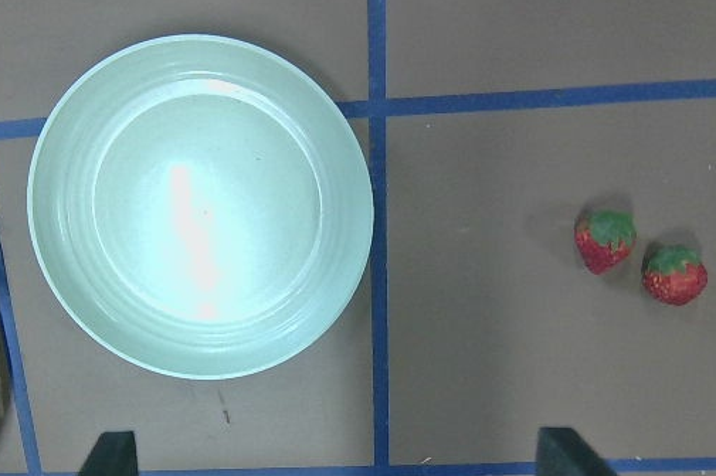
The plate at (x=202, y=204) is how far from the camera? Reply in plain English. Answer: About 15.3 inches from the camera.
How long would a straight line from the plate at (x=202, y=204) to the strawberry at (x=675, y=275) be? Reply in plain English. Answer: Roughly 10.6 inches in a straight line.
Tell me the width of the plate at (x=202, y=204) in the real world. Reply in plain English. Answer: Best guess: 7.6 inches.
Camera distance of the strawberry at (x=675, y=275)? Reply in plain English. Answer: Roughly 14.5 inches.
